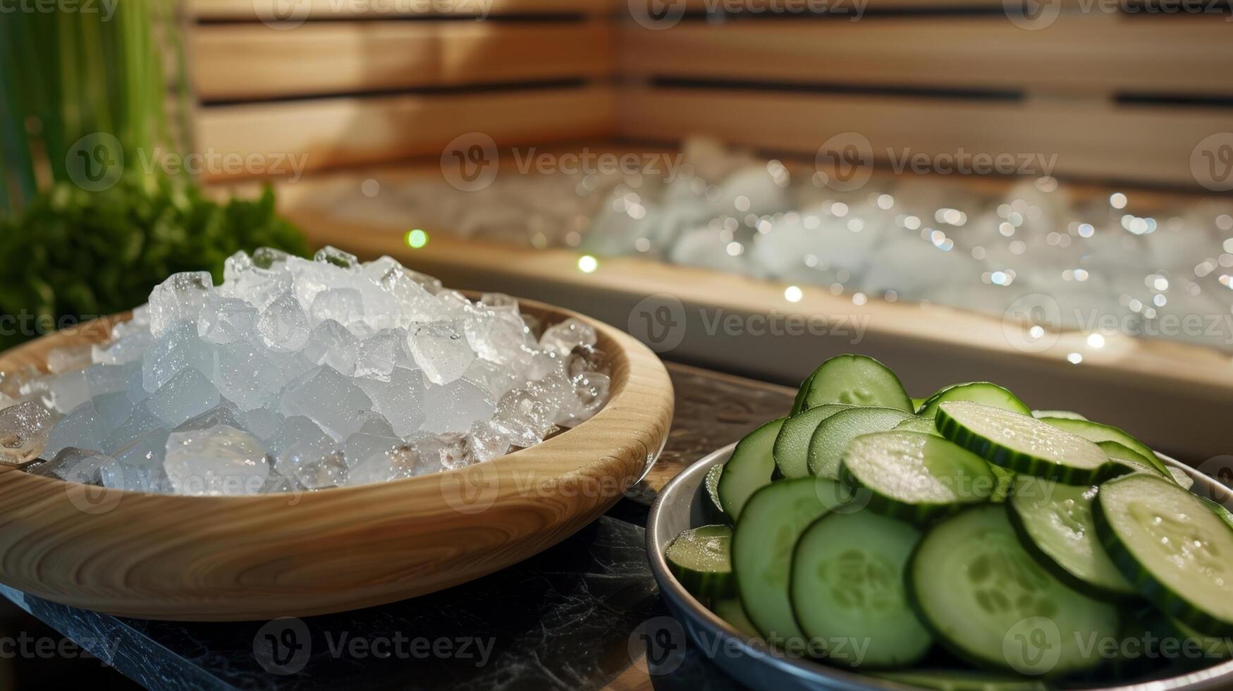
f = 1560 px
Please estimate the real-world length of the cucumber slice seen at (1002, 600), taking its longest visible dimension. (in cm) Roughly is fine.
5 centimeters
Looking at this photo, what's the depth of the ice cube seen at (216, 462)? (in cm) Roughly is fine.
41 centimeters
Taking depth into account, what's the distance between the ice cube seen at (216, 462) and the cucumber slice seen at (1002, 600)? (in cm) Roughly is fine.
20 centimeters
